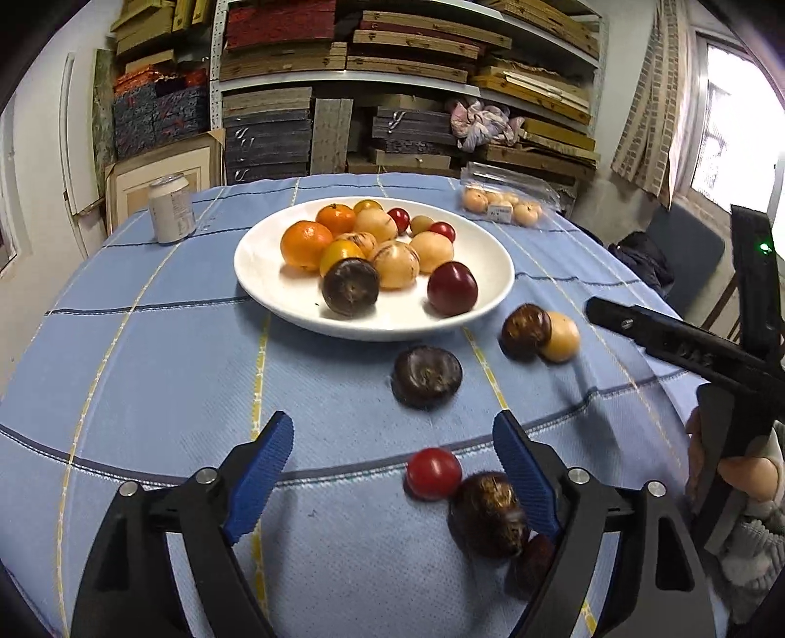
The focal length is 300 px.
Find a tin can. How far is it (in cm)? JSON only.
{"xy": [170, 193], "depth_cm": 27.6}
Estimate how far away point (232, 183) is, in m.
1.10
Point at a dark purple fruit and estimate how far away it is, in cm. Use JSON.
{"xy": [350, 284], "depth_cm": 20.8}
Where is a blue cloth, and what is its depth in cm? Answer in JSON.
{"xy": [140, 377], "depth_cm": 16.6}
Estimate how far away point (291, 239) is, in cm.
23.5
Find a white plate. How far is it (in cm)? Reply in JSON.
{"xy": [402, 315], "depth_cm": 23.3}
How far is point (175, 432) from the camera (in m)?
0.14
